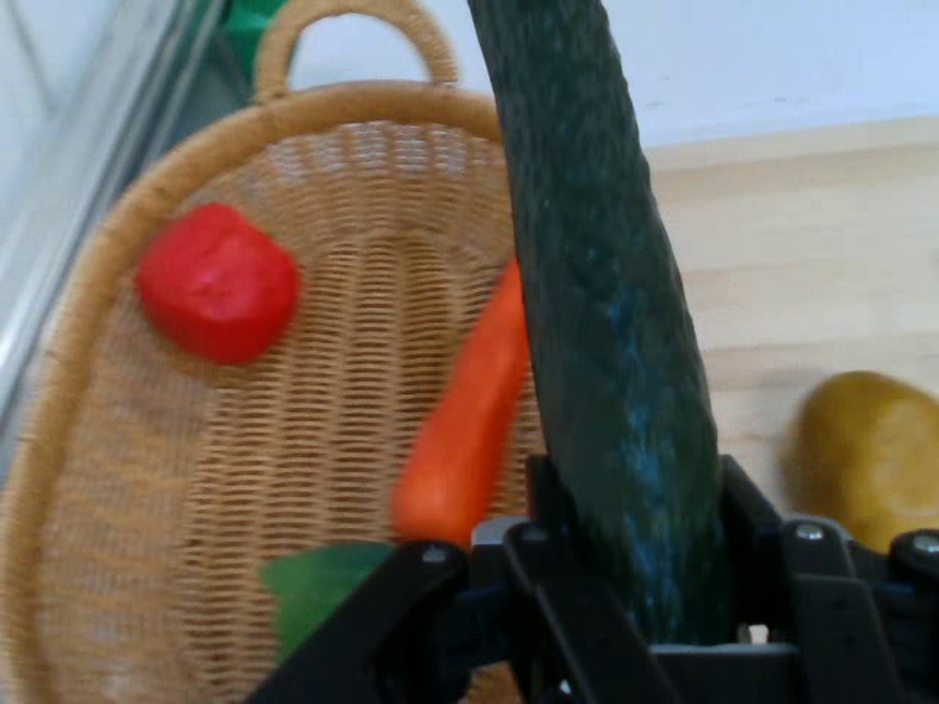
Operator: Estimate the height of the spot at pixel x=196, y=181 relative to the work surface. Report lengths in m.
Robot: It's 0.071 metres up.
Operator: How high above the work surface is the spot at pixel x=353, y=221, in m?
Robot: Its height is 0.020 metres.
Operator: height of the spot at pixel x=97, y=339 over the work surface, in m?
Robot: Its height is 0.056 metres.
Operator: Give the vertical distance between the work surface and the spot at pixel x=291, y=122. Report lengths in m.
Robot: Its height is 0.074 metres.
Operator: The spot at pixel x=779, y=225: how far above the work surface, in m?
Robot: It's 0.000 metres up.
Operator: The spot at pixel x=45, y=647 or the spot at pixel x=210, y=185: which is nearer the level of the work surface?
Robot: The spot at pixel x=45, y=647 is lower.
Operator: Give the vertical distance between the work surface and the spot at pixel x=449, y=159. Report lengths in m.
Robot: It's 0.045 metres up.
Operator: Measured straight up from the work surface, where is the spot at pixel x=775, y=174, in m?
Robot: Its height is 0.000 metres.
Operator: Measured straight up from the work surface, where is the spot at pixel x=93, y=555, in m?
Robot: It's 0.027 metres up.
